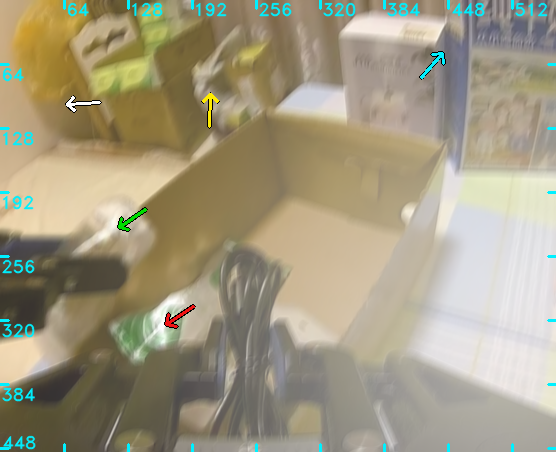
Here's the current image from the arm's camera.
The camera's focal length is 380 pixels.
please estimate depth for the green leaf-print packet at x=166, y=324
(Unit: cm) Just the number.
31.9

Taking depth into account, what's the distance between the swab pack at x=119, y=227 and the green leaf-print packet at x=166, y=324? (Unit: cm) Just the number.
16.1

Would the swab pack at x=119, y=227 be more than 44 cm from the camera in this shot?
No

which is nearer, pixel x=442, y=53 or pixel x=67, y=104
pixel x=442, y=53

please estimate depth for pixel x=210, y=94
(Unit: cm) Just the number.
116.7

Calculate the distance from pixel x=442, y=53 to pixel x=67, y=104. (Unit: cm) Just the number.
159.3

